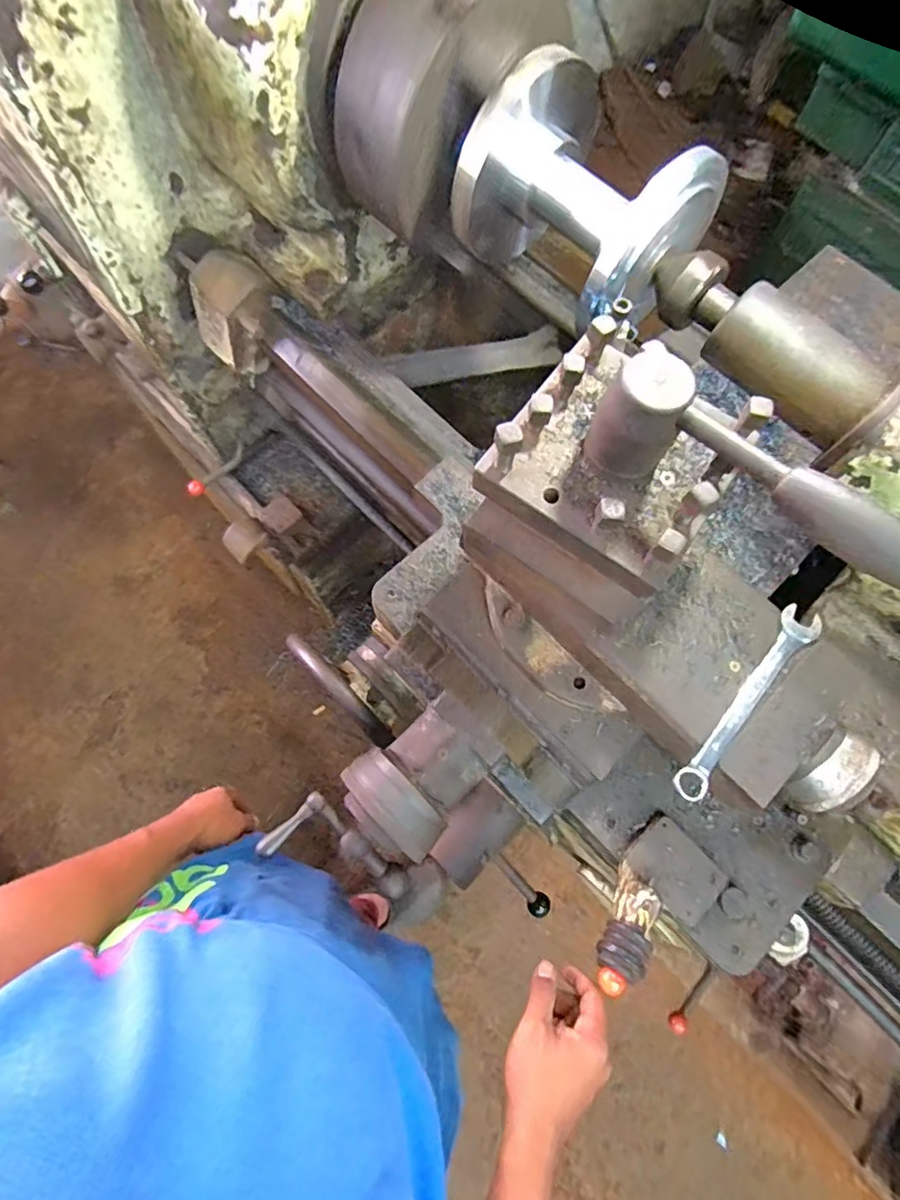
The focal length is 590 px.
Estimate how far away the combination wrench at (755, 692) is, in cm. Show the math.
Edge pixels: (815, 615), (691, 803)
True size parallel to the image plane ≈ 16.5 cm
Apparent size = √((815 − 691)² + (803 − 615)²) = 225 px
Depth = focal length × true size / apparent size = 590 × 16.5 / 225 = 43.3 cm
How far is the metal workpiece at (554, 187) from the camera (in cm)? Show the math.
Edge pixels: (480, 105), (694, 253)
True size parallel to the image plane ≈ 22.3 cm
Apparent size = √((694 − 480)² + (253 − 105)²) = 260 px
Depth = focal length × true size / apparent size = 590 × 22.3 / 260 = 50.6 cm
